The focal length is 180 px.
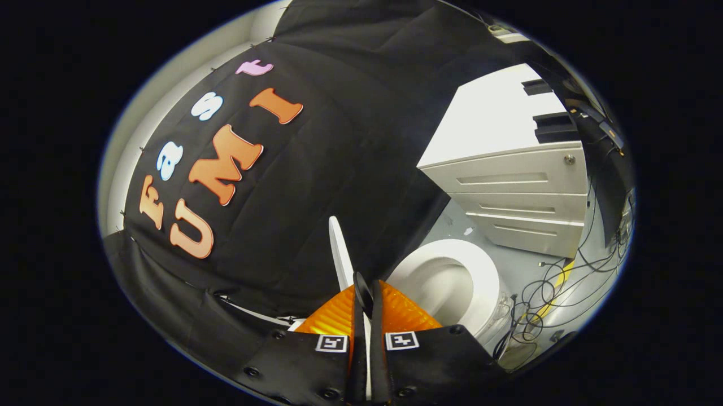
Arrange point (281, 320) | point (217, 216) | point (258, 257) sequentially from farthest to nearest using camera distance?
point (281, 320) → point (258, 257) → point (217, 216)

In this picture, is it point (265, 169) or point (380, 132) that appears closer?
point (265, 169)

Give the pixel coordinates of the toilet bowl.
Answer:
(452, 282)

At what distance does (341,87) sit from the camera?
82.7 cm

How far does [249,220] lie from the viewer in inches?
32.35

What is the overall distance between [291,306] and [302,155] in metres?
1.15

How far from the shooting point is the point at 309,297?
3.385ft

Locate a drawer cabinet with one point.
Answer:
(509,186)

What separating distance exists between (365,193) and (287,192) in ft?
1.37

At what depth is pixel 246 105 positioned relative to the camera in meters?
0.70

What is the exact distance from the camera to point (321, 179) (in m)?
0.91

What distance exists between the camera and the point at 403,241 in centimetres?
117.3

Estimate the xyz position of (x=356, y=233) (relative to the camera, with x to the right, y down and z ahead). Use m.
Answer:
(-0.059, 0.147, 1.037)

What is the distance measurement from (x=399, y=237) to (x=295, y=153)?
0.83 metres

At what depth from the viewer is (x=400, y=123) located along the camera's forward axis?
0.98 m

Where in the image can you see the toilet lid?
(340, 254)

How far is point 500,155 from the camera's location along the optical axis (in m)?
0.26

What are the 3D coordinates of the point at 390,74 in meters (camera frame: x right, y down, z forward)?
(0.135, -0.903, 0.782)

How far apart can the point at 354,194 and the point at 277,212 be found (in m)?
0.42

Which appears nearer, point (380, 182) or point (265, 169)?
point (265, 169)
